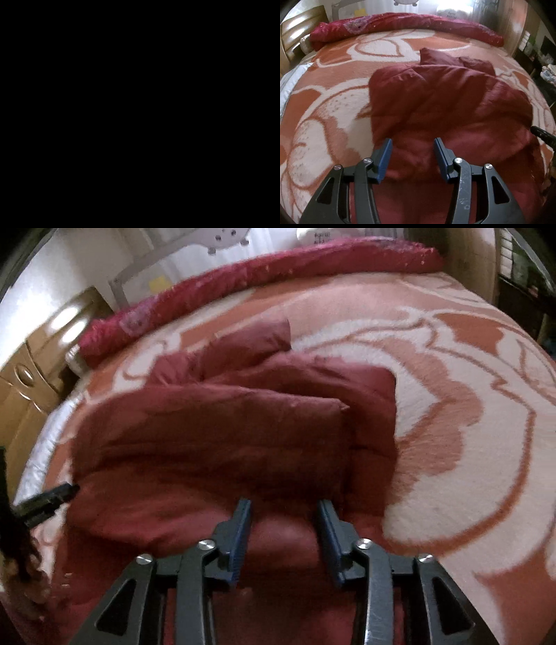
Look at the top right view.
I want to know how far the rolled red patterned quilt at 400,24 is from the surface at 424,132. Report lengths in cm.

I get 75.4 centimetres.

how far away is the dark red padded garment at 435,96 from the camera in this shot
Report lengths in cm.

Approximately 13.2 centimetres.

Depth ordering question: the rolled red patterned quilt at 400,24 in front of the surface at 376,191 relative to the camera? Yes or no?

no

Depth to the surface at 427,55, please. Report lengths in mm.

Roughly 263 millimetres.

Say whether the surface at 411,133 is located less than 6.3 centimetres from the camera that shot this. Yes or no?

no

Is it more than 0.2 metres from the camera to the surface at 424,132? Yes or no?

no

